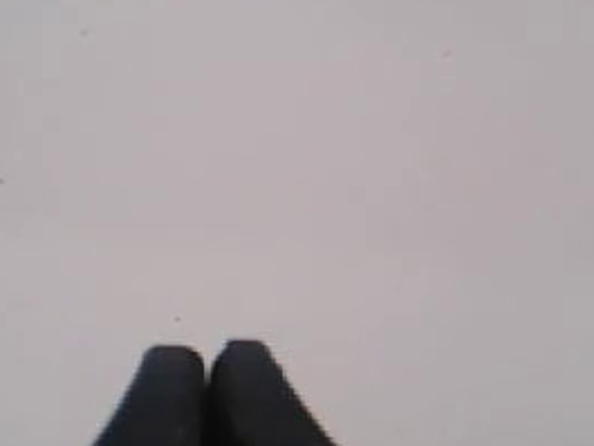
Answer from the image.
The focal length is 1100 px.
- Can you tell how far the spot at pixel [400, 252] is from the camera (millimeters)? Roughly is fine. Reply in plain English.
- Along the camera's viewing axis, the spot at pixel [400, 252] is 437 mm out.
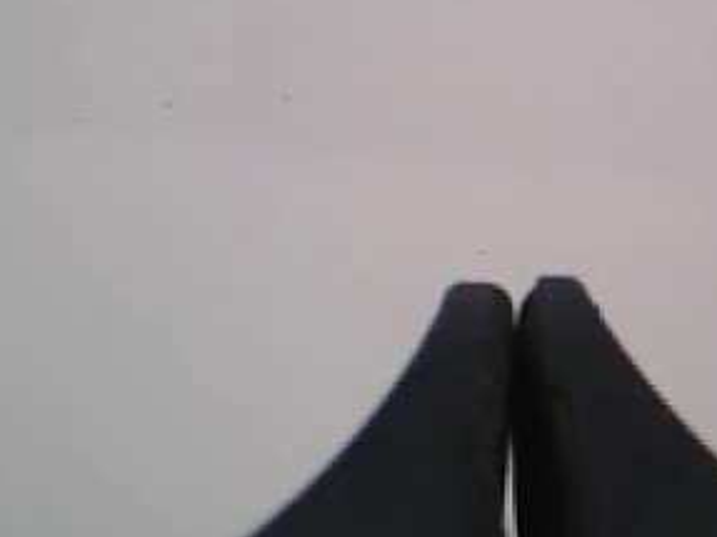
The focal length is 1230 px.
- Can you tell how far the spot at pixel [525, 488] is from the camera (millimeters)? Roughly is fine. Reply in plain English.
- Along the camera's viewing axis, the spot at pixel [525, 488] is 105 mm out.
